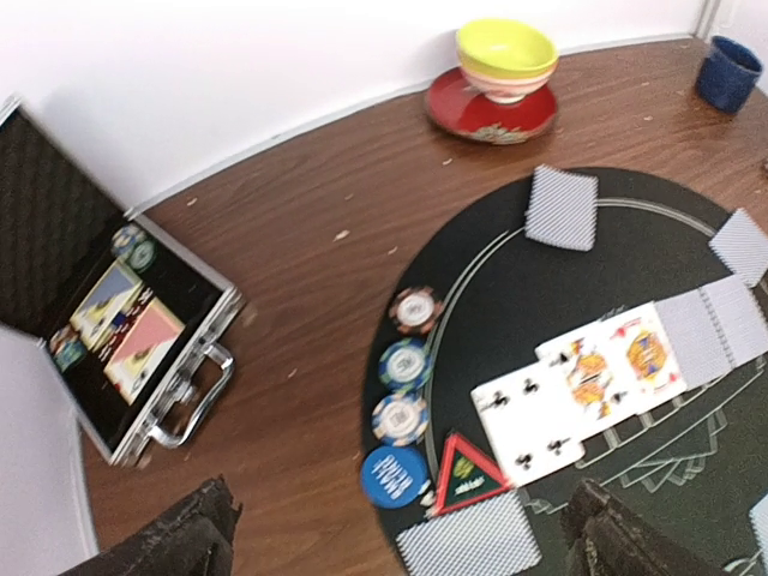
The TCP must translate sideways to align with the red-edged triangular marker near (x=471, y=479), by 55 millimetres right.
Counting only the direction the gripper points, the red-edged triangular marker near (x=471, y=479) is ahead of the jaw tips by 137 millimetres.
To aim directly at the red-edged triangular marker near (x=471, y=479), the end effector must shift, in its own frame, down.
